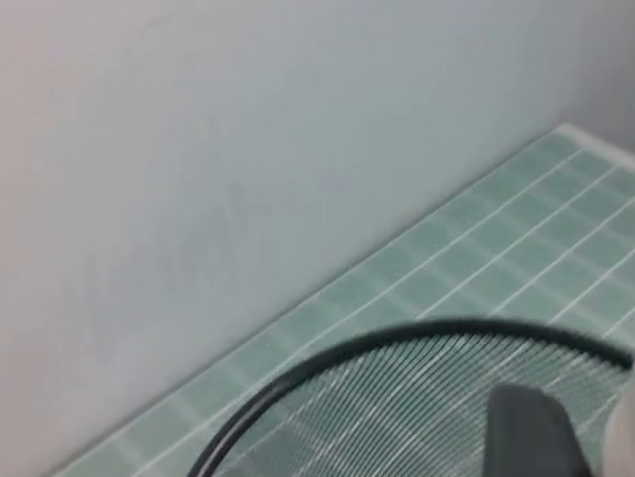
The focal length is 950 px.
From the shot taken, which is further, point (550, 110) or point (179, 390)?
point (550, 110)

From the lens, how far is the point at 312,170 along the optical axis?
68.5 centimetres

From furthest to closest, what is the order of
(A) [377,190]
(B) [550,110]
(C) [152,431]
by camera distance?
1. (B) [550,110]
2. (A) [377,190]
3. (C) [152,431]

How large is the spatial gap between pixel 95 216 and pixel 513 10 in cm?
37.4

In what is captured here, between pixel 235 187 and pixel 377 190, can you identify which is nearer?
pixel 235 187

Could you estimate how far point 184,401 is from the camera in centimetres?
70.1

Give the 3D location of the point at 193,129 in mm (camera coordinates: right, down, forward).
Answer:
(-75, -67, 585)

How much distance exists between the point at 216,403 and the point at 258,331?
0.241 feet

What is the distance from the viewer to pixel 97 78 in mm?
514

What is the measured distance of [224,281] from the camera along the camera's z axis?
683 millimetres

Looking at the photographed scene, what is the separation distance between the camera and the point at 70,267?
57.8 centimetres

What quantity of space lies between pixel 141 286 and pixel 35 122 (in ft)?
0.519

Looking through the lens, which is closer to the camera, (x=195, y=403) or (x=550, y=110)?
(x=195, y=403)

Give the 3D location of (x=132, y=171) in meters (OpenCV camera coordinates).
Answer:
(-0.109, -0.039, 0.568)

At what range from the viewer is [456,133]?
0.788 meters

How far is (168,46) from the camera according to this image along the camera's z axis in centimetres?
53.5

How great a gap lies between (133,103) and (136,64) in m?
0.024

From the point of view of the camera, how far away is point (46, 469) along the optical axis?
66.0 cm

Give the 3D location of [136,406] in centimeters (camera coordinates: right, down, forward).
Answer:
(-13.0, 12.1, 69.2)

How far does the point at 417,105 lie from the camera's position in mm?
729

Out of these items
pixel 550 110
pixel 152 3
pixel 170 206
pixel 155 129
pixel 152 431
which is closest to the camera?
pixel 152 3

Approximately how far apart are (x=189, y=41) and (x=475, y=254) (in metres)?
0.345

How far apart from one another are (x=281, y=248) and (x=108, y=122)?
0.206 metres
